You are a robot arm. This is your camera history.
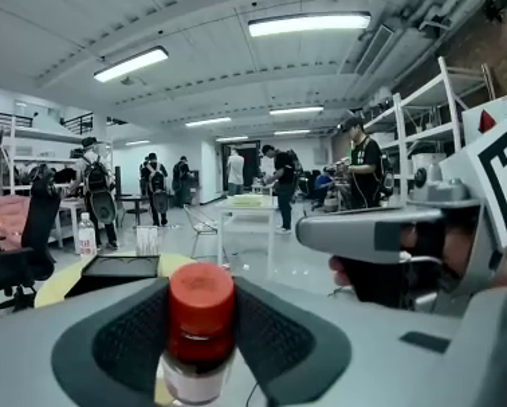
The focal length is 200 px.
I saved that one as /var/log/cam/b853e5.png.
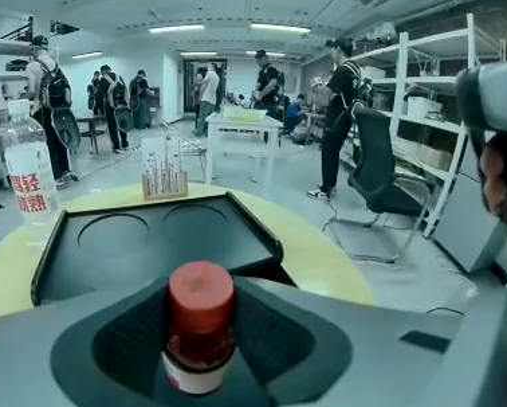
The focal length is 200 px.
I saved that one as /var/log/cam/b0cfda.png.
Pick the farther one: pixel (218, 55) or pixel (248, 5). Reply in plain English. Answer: The more distant is pixel (218, 55).
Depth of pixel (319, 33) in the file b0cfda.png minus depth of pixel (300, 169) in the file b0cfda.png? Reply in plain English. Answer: The gap is 75 centimeters.
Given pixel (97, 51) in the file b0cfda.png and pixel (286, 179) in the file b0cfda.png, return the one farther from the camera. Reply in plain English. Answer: Probably pixel (97, 51) in the file b0cfda.png.
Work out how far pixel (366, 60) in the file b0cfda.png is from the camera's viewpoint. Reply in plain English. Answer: It's 277 centimeters away.
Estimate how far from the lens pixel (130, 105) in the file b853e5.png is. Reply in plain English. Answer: The depth is 362 centimeters.
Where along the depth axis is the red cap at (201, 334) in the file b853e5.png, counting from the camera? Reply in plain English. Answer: About 9 centimeters from the camera.
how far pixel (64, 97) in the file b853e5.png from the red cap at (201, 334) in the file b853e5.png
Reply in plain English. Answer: Somewhere around 446 centimeters.
